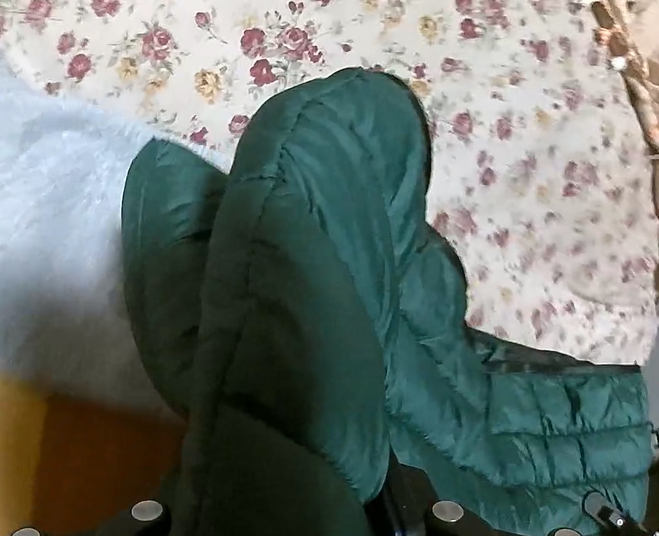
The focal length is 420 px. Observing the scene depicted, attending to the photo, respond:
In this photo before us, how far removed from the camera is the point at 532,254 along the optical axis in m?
0.52

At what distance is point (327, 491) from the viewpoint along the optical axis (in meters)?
0.07

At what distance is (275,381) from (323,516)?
30mm

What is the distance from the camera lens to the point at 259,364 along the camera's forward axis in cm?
8.6

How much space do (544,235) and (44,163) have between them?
1.829 feet

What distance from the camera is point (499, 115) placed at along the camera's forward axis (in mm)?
404

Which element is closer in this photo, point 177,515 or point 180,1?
point 177,515

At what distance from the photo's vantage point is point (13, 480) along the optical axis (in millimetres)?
125

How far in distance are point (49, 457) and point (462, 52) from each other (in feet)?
1.50

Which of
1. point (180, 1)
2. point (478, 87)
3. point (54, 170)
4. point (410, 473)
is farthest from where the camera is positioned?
point (478, 87)

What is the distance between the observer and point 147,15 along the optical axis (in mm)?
268

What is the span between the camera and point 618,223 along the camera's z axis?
0.53 m

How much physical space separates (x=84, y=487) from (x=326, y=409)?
0.15 meters

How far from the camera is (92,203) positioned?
232 mm

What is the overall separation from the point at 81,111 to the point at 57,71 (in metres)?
0.07

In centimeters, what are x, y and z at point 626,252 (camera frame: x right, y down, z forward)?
(49.7, -4.8, 57.0)

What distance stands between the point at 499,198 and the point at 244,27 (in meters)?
0.32

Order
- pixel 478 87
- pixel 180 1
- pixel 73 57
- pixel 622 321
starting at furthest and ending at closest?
pixel 622 321, pixel 478 87, pixel 180 1, pixel 73 57

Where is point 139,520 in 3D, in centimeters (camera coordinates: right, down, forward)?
(-3.8, 4.9, 6.5)

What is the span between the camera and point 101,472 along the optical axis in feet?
0.52

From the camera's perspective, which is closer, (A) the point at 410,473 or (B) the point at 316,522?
(B) the point at 316,522

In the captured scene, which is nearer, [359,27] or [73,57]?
[73,57]

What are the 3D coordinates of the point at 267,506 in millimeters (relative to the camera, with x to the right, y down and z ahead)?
(-11, 44, 67)
